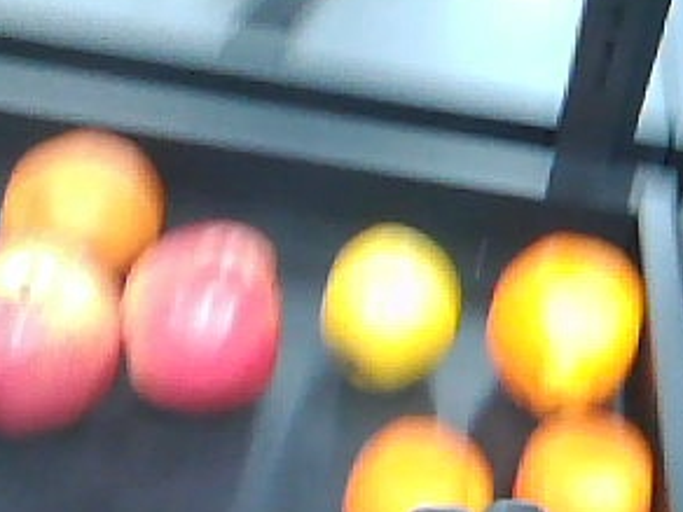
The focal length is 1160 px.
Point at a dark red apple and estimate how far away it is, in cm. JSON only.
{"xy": [202, 302], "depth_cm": 62.8}
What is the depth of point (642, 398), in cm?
67.5
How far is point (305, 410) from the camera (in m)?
0.693
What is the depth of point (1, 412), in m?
0.612
